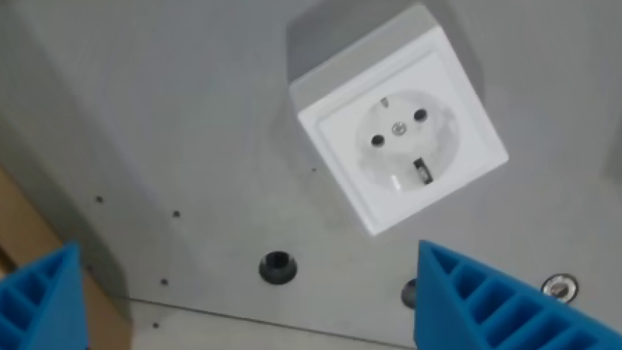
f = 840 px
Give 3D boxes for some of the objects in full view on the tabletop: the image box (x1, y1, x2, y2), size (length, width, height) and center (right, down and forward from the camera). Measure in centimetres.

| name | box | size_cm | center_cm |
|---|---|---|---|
| white power socket | [291, 6, 508, 236] | [6.3, 6.1, 4.8] | [3.3, -2.4, 35.2] |

